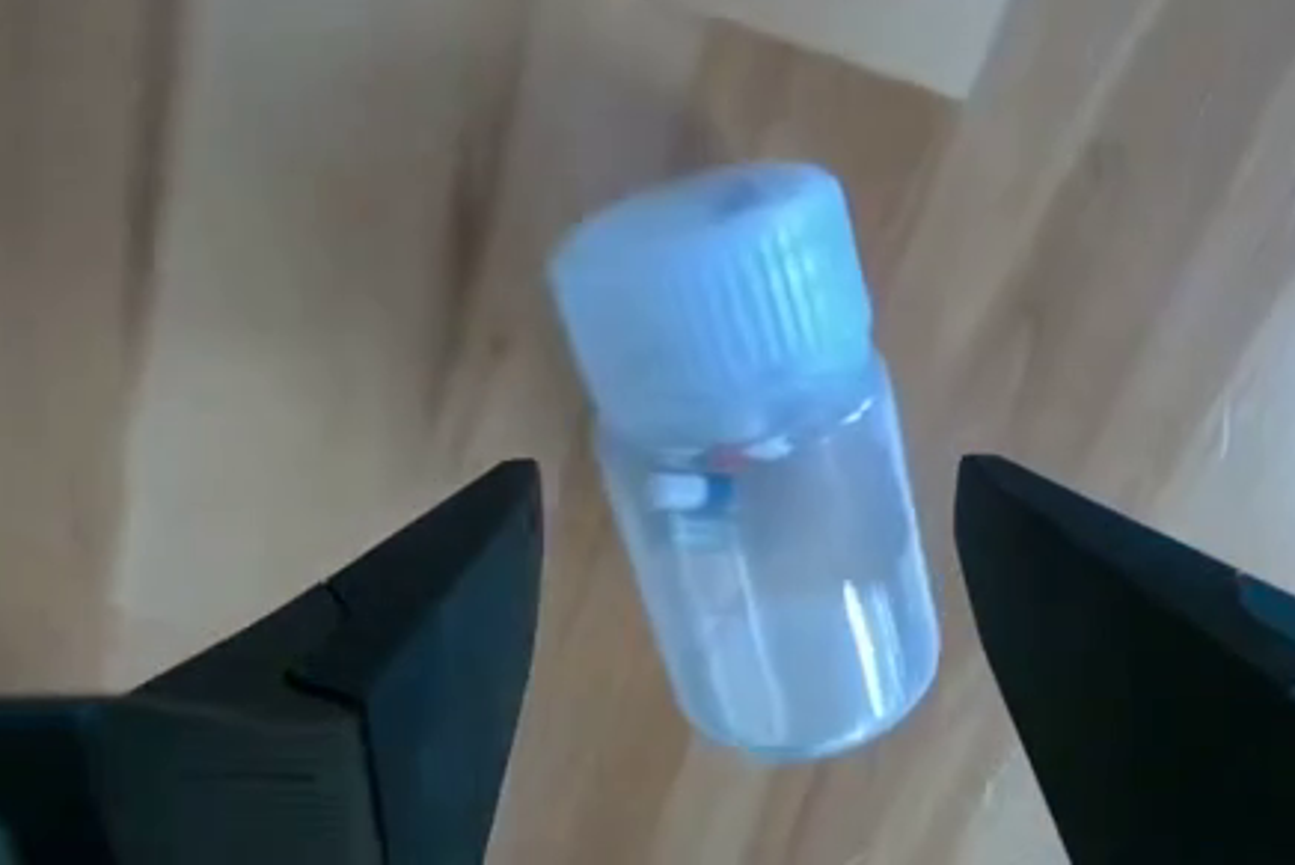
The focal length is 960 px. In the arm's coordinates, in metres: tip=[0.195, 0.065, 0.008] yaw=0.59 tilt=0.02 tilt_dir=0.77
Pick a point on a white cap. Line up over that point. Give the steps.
White cap: pixel (708, 274)
Where the gripper would land: (766, 495)
Offset right in the image ~ -0.007 m
Offset up in the image ~ 0.027 m
Image right, in the arm's axes = (cos(yaw), sin(yaw)) = (cos(0.59), sin(0.59)) = (0.831, 0.556)
Image up, in the arm's axes = (-sin(yaw), cos(yaw)) = (-0.556, 0.831)
Move = offset right * image right + offset up * image up = -0.007 * (0.831, 0.556) + 0.027 * (-0.556, 0.831) = (-0.021, 0.019) m
Goal = tip + move = (0.195, 0.065) + (-0.021, 0.019) = (0.174, 0.084) m
Length of the move = sqrt((-0.021)**2 + 0.019**2) = 0.028 m
Lined up before moving (within 0.02 m)? 0.028 >= 0.02, so no
